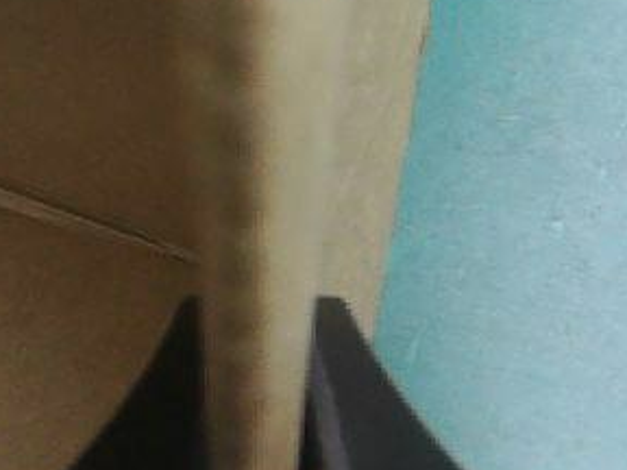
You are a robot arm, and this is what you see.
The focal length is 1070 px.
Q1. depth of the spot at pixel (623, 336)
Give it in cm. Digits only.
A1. 23.2

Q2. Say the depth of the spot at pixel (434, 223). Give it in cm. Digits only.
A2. 24.6

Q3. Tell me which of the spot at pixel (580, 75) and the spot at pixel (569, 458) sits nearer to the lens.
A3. spot at pixel (569, 458)

